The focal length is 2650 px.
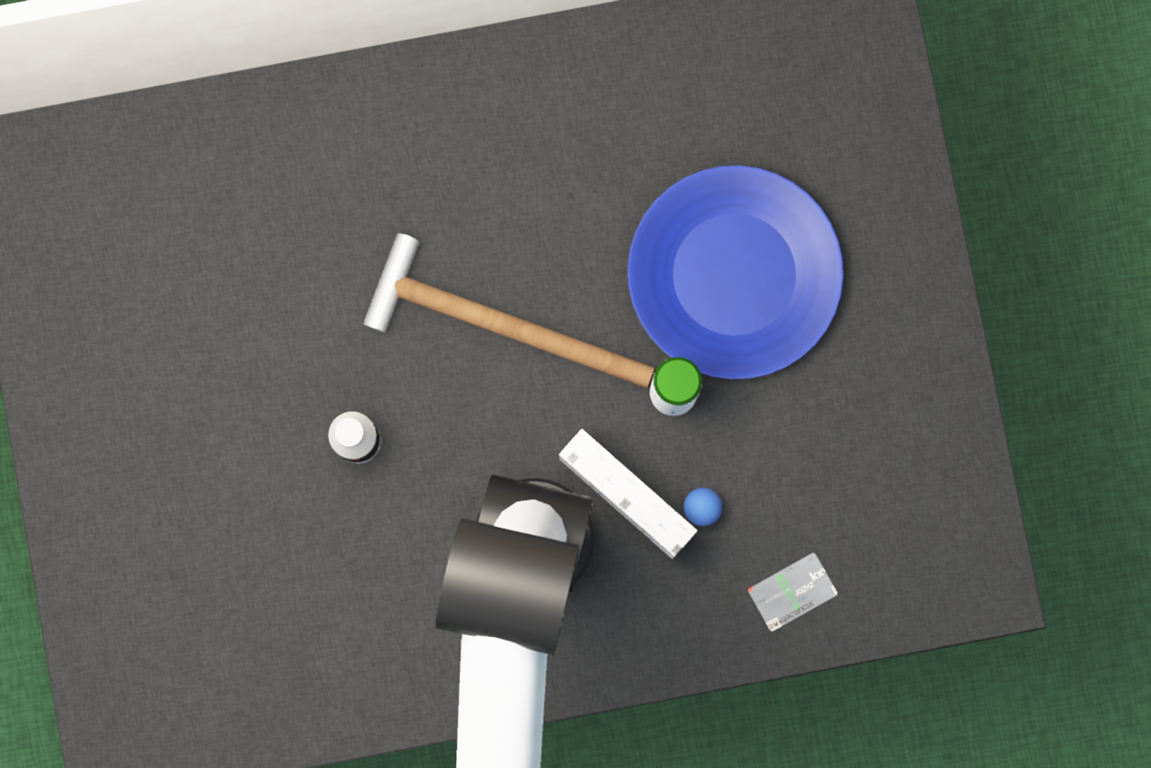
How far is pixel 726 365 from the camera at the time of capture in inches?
117.02

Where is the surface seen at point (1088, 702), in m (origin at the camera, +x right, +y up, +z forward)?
(0.702, -0.436, 3.626)

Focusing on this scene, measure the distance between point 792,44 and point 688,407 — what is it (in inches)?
17.44

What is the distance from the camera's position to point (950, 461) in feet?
9.776

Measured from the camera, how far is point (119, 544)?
297.2 cm

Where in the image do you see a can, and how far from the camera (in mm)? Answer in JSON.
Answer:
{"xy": [675, 386], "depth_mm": 2854}

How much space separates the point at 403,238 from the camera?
297.9cm

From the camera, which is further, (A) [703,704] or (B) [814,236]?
(A) [703,704]

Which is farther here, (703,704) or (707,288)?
(703,704)

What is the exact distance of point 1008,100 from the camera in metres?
3.708

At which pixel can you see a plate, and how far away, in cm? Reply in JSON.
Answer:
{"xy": [736, 272], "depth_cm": 299.7}

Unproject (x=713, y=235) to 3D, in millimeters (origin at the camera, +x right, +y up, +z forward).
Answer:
(156, 168, 3001)

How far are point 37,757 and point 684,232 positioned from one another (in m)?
1.259

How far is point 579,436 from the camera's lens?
2897 mm

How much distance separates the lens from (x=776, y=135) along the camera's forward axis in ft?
9.897

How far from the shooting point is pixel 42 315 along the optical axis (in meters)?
2.997

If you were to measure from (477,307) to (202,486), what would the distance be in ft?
1.210

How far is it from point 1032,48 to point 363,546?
4.341 feet
